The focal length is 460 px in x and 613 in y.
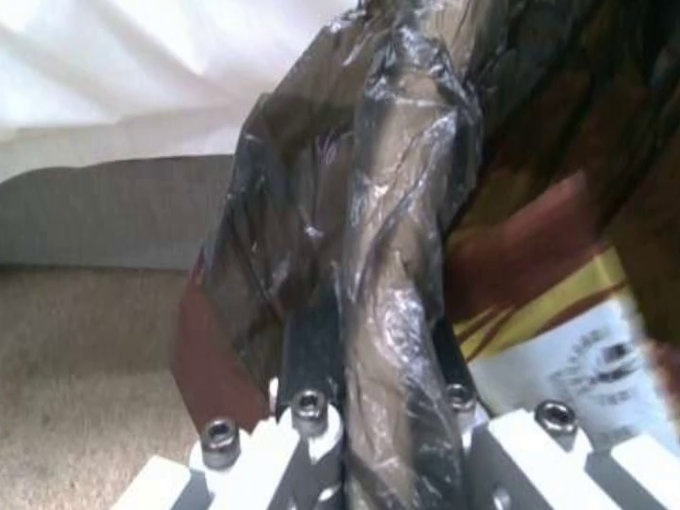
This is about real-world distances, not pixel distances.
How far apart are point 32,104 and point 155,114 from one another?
0.067 metres

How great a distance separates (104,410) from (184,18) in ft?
1.225

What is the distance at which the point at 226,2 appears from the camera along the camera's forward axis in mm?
237

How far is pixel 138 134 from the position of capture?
11.49 inches

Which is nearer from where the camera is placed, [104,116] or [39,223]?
[104,116]

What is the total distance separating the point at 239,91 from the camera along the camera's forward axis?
26.2cm

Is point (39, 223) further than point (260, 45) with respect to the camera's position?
Yes

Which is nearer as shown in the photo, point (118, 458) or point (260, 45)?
point (260, 45)

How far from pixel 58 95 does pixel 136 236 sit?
0.302 m

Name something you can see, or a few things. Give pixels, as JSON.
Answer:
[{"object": "crinkled brown liner", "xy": [393, 221]}]

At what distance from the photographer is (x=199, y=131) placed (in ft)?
0.952

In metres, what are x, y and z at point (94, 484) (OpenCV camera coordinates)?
(-0.251, 0.175, 0.447)

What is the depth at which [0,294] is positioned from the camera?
543mm

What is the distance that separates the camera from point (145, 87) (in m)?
0.254

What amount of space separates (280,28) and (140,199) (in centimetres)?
32.8

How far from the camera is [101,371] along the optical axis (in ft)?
1.652

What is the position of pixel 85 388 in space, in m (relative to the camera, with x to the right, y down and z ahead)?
(-0.285, 0.111, 0.492)

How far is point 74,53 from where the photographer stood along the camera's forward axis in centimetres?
24.0
